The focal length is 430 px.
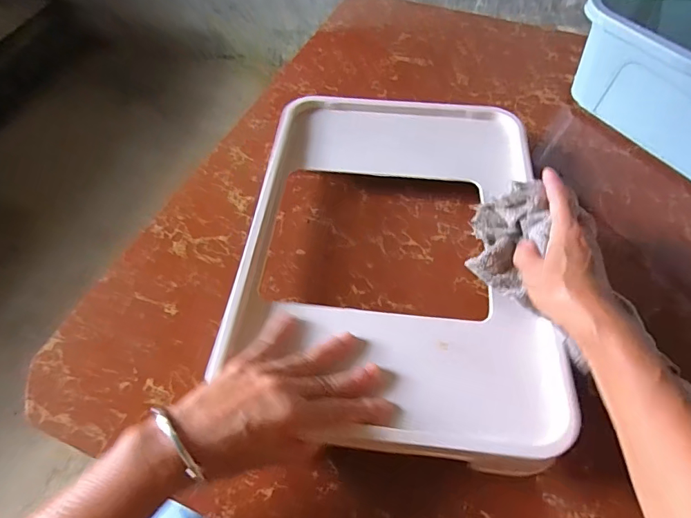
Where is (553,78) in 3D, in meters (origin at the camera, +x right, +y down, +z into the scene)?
(0.299, -0.259, 0.623)

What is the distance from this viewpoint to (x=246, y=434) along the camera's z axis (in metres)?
0.277

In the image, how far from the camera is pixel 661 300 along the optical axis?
425 millimetres

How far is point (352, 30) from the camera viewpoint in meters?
0.711

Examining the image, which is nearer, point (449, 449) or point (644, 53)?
point (449, 449)

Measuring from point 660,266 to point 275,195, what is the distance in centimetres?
40.5

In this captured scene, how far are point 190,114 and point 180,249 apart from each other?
4.899ft

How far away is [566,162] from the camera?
532mm

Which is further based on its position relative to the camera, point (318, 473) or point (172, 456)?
point (318, 473)

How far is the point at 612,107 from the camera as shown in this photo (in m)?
0.546

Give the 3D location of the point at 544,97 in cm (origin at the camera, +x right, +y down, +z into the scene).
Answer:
(27.5, -22.4, 60.0)

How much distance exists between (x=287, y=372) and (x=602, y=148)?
48.7cm

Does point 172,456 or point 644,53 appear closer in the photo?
point 172,456

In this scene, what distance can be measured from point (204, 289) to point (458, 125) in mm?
350

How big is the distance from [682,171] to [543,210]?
25.5cm

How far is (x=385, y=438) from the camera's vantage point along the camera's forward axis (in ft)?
1.040

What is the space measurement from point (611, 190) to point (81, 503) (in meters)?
0.570

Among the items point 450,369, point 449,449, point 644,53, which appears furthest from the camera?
point 644,53

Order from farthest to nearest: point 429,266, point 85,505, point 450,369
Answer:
1. point 429,266
2. point 450,369
3. point 85,505

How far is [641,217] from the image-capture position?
47.9 centimetres

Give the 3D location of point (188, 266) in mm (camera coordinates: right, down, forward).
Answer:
(-162, 7, 447)

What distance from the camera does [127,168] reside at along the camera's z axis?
1.631 metres

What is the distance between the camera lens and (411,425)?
0.326m
